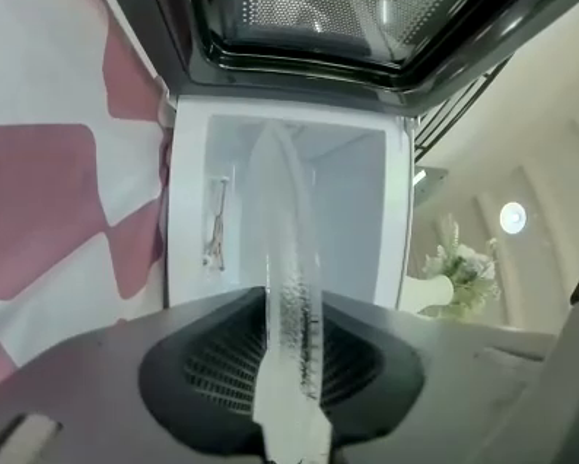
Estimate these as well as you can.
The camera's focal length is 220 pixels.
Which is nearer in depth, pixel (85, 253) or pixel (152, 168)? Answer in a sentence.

It looks like pixel (85, 253) is nearer.

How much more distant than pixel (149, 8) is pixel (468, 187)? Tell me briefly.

Roughly 142.7 inches farther from the camera.

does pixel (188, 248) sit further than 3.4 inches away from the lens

yes

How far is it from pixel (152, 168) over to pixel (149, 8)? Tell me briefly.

Best guess: 5.0 inches.

